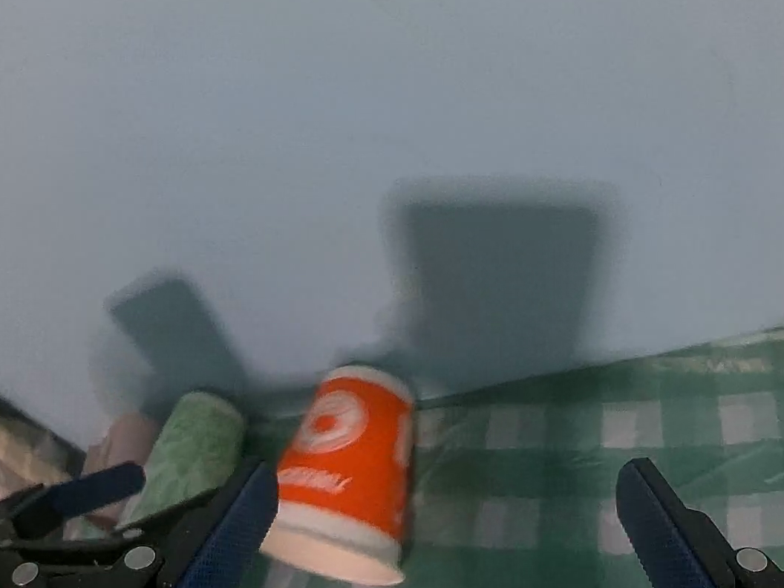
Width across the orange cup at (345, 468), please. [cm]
Best guess: 6.7 centimeters.
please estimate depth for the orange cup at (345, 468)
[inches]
Depth: 8.3 inches.
